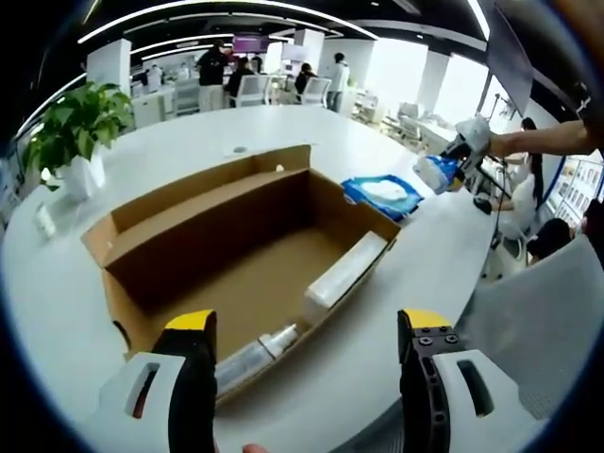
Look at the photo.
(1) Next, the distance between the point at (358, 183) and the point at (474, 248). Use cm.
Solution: 33 cm
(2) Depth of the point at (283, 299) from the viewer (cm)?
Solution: 22 cm
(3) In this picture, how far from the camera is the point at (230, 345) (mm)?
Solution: 170 mm
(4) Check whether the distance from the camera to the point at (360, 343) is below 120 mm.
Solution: No
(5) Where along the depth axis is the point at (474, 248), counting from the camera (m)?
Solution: 0.35 m
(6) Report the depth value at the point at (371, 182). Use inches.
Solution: 15 in
